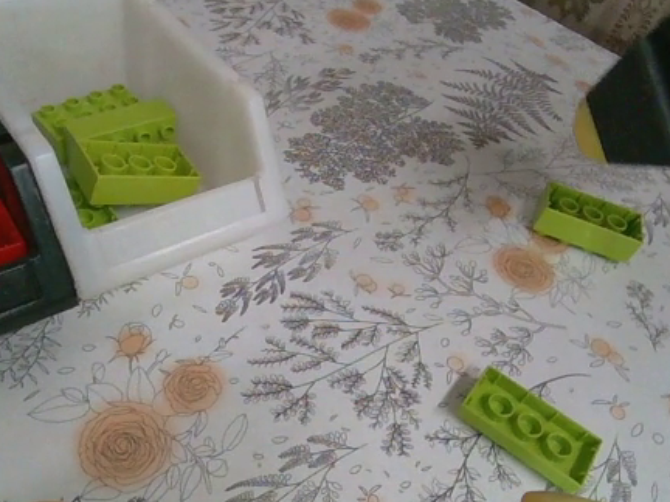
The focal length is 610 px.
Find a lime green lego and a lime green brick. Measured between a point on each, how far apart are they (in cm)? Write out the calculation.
Lime green lego: pixel (500, 408), depth ≈ 30.0 cm
Lime green brick: pixel (117, 174), depth ≈ 32.0 cm
Offset in the image plane ≈ 23.0 cm
Depth offset = 32.0 − 30.0 = 2.0 cm
Total distance = √(offset in the image plane² + depth offset²) = √(23.0² + 2.0²) = 23.1 cm
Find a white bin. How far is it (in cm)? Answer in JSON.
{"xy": [51, 42], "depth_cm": 35.7}
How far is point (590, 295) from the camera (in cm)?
37.1
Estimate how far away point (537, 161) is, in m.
0.45
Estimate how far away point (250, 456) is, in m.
0.27
